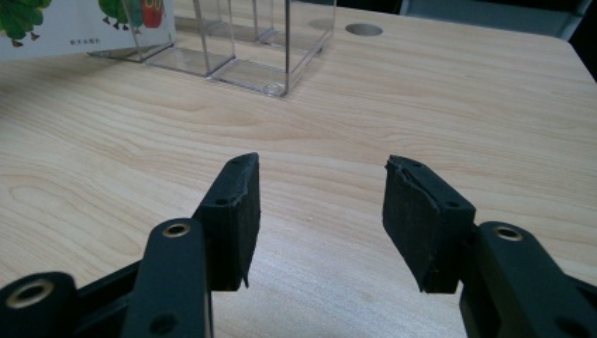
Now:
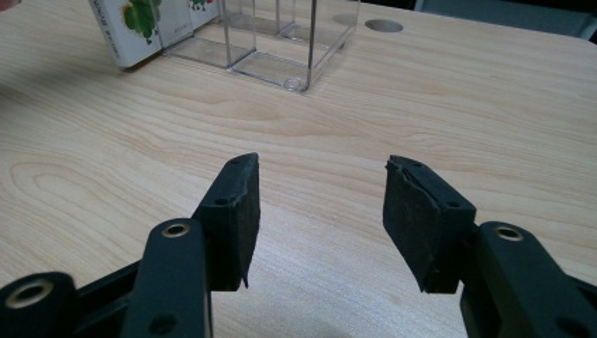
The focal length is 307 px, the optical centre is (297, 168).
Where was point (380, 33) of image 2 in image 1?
[360, 36]
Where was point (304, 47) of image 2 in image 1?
[283, 52]
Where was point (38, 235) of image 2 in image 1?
[12, 248]
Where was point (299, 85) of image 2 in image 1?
[278, 90]
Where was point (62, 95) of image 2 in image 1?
[41, 106]
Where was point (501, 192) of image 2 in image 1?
[474, 188]
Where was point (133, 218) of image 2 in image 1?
[109, 227]
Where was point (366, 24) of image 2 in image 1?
[346, 29]
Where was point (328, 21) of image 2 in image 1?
[305, 26]
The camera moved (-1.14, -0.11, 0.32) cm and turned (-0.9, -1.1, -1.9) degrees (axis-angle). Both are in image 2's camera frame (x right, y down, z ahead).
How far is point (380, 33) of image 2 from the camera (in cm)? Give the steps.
In image 1: (360, 36)
Lens distortion: small
Corrected for the turn = (360, 36) rotated by (0.9, 1.1, 1.9) degrees = (371, 32)
Shift in x = 371 - 380 = -9 px, too small to triangulate
Depth by eye ≈ 38.0 cm
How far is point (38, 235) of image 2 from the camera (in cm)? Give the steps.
In image 1: (12, 248)
Lens distortion: small
Corrected for the turn = (12, 248) rotated by (0.9, 1.1, 1.9) degrees = (21, 232)
Shift in x = 21 - 38 = -17 px
Pixels from centre = 21 - 297 = -276 px
Depth = (focal length × move right - pixels from centre × move ahead) / shift = (307 × (-1.14) - (-276) × 0.32) / (-17) = (-349.98 - (-88.32)) / (-17) = -261.66 / (-17) = 15.4 cm
